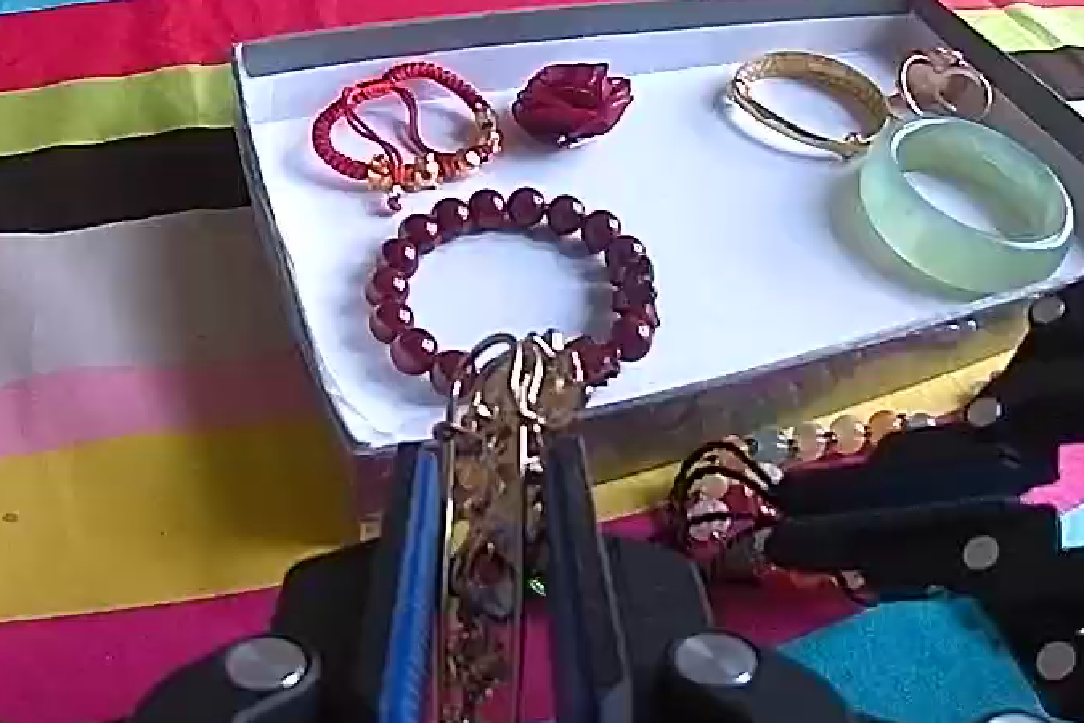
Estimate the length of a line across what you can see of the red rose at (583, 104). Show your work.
True size ≈ 3.7 cm
Edges: (514, 104), (628, 104)
Apparent size = 628 − 514 = 114 px
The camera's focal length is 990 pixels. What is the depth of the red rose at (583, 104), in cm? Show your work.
Depth = focal length × true size ÷ apparent size = 990 × 3.7 ÷ 114 = 32.1 cm
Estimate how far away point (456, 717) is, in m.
0.105
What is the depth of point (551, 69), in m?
0.332
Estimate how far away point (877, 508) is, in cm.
18.4
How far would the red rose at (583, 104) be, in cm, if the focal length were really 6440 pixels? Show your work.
Depth = focal length × true size ÷ apparent size = 6440 × 3.7 ÷ 114 = 209.0 cm
